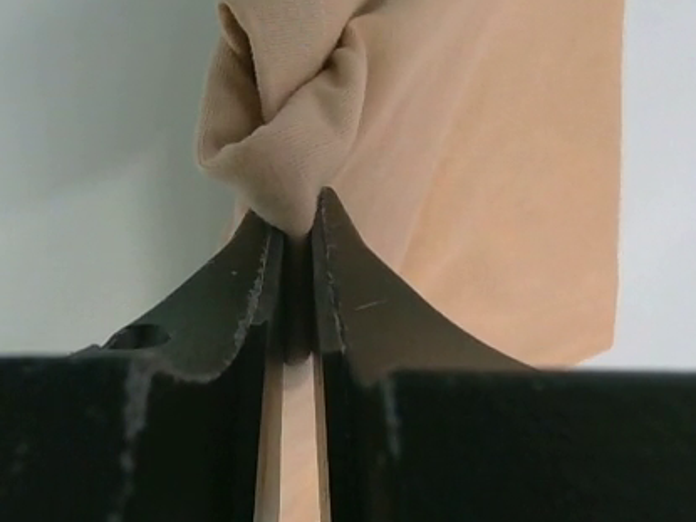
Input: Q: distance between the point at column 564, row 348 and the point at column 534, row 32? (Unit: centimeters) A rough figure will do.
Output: Close to 17 cm.
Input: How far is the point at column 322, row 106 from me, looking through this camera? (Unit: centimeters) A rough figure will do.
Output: About 17 cm.
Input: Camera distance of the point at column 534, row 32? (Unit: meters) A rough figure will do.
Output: The camera is 0.29 m from the point at column 534, row 32.
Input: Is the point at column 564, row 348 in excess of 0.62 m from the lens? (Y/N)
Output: N
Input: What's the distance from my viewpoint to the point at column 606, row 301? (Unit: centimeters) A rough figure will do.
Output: Roughly 37 cm.
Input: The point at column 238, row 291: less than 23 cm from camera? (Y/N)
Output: Y
